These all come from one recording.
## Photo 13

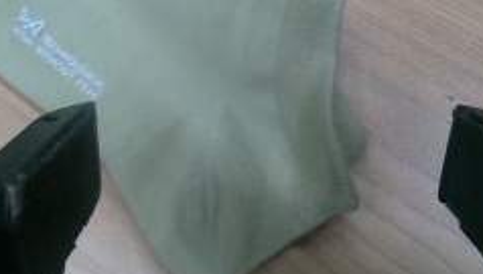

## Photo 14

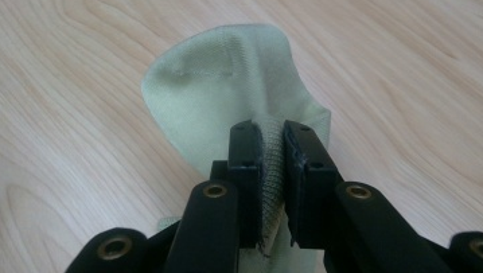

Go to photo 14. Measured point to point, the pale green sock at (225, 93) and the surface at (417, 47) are 186 mm apart.
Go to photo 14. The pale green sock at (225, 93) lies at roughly 102 mm from the camera.
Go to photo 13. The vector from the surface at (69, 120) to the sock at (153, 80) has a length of 67 mm.
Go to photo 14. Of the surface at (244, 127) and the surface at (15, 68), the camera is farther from the surface at (15, 68).
